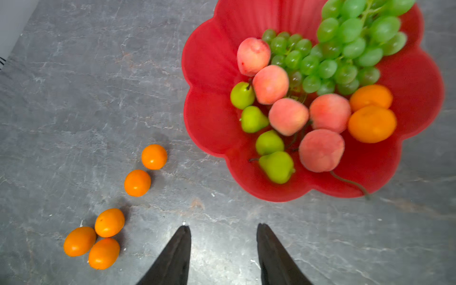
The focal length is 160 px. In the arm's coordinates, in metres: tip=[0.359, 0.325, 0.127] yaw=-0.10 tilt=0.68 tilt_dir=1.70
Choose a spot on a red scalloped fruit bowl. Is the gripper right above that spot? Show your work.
Red scalloped fruit bowl: at (212, 64)
Spot straight below the gripper: (240, 202)
Gap right in the image ≈ -0.032 m
Gap up in the image ≈ 0.166 m
Image right, in the arm's axes = (cos(yaw), sin(yaw)) = (cos(-0.10), sin(-0.10)) = (0.995, -0.100)
Image up, in the arm's axes = (-sin(yaw), cos(yaw)) = (0.100, 0.995)
Move = gap right * image right + gap up * image up = -0.032 * (0.995, -0.100) + 0.166 * (0.100, 0.995) = (-0.015, 0.168) m
Goal = tip + move = (0.359, 0.325) + (-0.015, 0.168) = (0.344, 0.493) m
Length of the move = sqrt((-0.015)^2 + 0.168^2) = 0.169 m
Lined up (within 0.02 m)? 0.169 >= 0.02, so no
